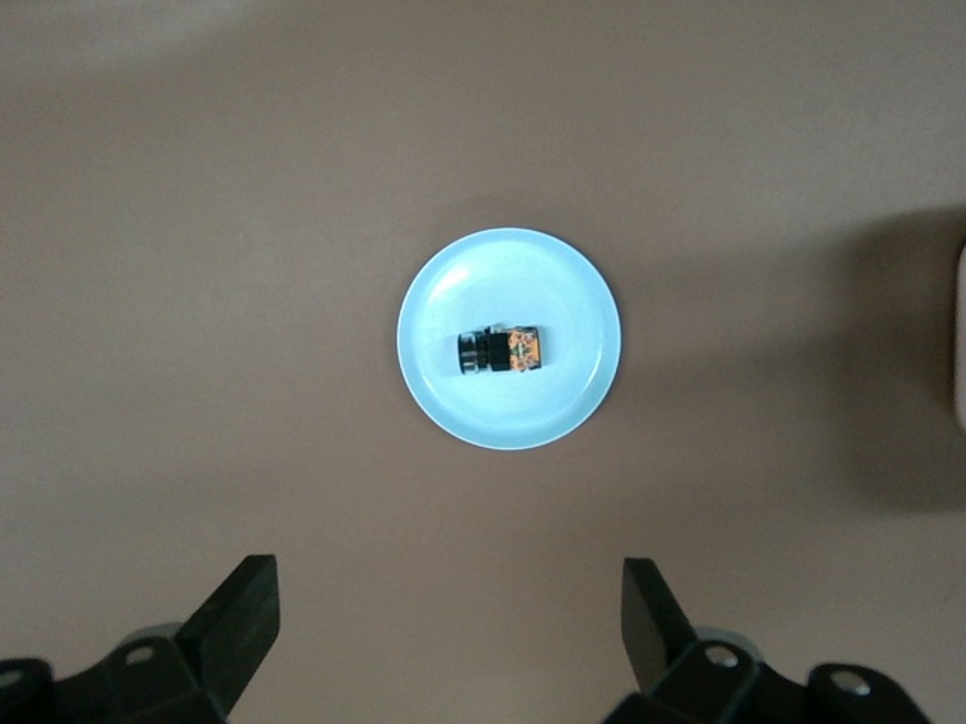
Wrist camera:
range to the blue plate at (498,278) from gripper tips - 13.9 in.
